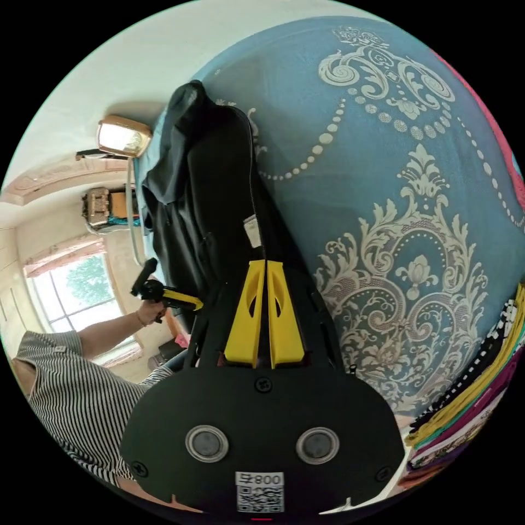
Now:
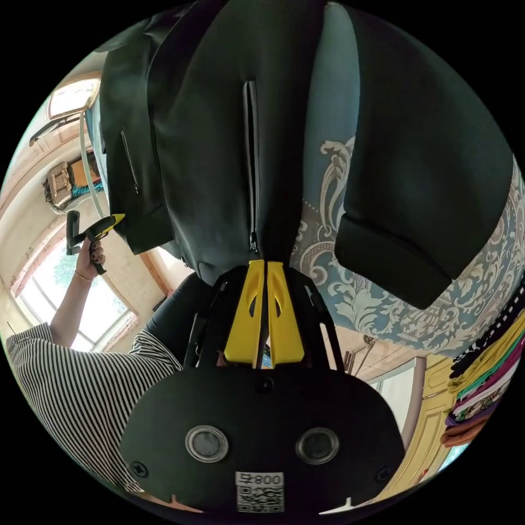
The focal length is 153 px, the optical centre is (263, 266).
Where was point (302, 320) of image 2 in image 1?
on the gripper
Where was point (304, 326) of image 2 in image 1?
on the gripper
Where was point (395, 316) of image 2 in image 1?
hidden
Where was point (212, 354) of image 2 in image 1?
on the gripper
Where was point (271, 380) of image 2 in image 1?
on the gripper
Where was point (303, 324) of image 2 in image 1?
on the gripper
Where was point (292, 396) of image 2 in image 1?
on the gripper
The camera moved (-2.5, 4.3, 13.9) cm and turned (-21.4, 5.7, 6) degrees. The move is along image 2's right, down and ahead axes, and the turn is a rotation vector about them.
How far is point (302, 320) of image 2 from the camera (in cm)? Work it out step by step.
Same point in image 1: it moves with the camera, so can't triangulate
Estimated depth ≈ 7.4 cm
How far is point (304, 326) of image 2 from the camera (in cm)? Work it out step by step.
Same point in image 1: it moves with the camera, so can't triangulate
Estimated depth ≈ 7.2 cm
